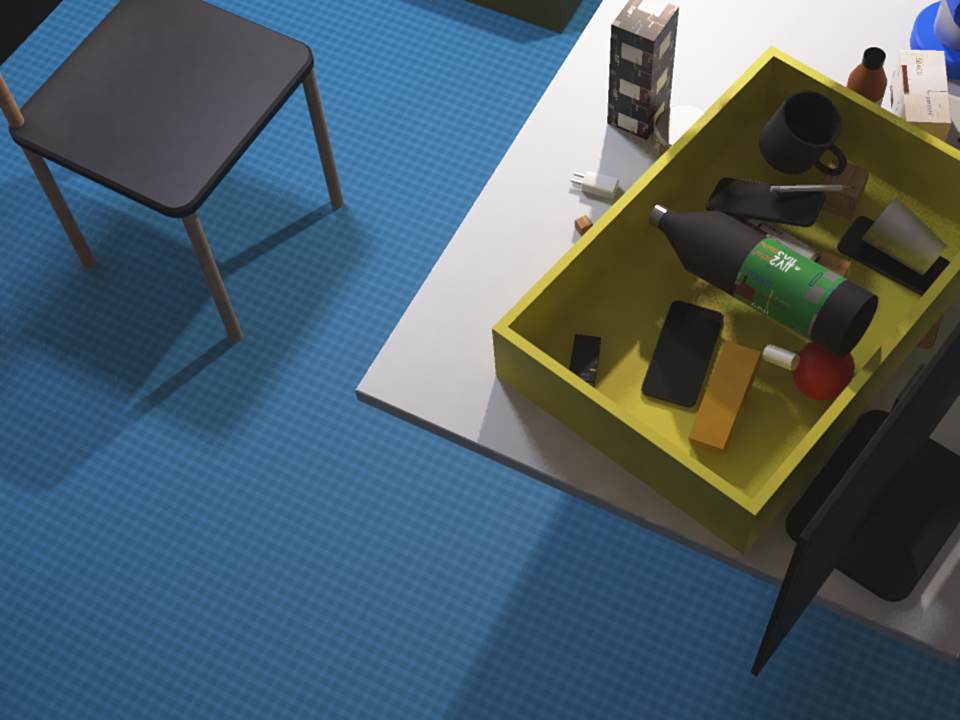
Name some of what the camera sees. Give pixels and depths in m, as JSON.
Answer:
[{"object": "cup", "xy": [905, 237], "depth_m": 1.869}, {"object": "block", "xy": [725, 398], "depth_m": 1.787}]

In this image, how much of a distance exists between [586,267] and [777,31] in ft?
1.855

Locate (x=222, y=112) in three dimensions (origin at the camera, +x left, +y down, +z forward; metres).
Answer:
(0.469, -0.450, 2.579)

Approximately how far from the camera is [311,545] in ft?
8.653

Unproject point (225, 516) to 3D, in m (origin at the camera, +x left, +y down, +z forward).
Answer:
(0.481, 0.296, 2.677)

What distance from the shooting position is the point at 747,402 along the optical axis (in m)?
1.834

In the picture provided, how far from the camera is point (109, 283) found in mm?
2961

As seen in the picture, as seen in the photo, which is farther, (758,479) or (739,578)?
(739,578)

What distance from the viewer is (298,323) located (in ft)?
9.470

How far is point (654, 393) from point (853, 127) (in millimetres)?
485

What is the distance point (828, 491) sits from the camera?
5.767 ft

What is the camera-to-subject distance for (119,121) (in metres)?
2.581

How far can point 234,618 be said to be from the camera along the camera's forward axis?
8.442 feet

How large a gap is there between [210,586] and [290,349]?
1.695 ft

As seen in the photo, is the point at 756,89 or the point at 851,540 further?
the point at 756,89

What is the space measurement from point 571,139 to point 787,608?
88.1 centimetres

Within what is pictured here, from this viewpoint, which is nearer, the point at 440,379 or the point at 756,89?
the point at 440,379

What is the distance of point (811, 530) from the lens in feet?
4.092
